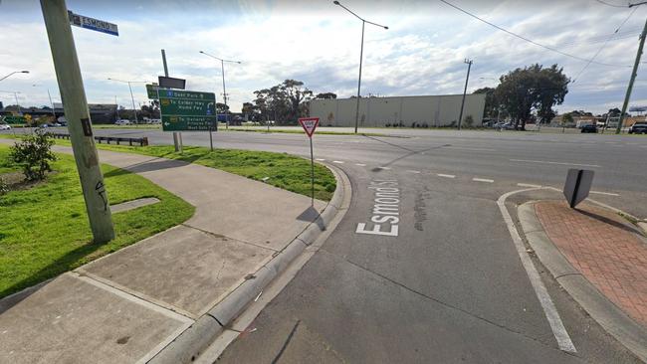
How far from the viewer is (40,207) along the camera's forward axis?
546cm

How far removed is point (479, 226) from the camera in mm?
4922

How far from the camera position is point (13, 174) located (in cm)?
859

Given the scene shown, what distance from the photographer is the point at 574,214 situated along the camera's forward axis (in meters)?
5.25

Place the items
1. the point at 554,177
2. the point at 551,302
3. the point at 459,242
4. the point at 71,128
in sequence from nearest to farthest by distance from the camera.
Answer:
the point at 551,302
the point at 71,128
the point at 459,242
the point at 554,177

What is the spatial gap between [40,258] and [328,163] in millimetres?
8971

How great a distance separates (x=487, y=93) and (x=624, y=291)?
2914 inches

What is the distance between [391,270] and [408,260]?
38 centimetres

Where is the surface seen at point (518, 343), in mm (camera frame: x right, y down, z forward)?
(1701, 1414, 2434)

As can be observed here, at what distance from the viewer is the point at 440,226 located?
4938mm

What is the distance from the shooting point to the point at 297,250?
409 centimetres

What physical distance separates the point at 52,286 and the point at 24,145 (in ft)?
24.6

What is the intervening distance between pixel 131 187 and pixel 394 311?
23.0 ft

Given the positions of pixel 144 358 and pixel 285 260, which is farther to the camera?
pixel 285 260

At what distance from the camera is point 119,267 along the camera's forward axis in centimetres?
341

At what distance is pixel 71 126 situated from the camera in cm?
360

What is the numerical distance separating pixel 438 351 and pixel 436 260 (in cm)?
164

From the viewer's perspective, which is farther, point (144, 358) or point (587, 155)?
point (587, 155)

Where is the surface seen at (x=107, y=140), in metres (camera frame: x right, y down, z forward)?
(-17.28, -3.31, 22.33)

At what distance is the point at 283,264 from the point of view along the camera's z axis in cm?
372

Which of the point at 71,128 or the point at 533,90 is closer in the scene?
the point at 71,128

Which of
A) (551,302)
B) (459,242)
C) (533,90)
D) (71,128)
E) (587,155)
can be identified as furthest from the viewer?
(533,90)

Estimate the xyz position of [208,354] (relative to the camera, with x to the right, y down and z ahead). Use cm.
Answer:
(-97, 146, 236)
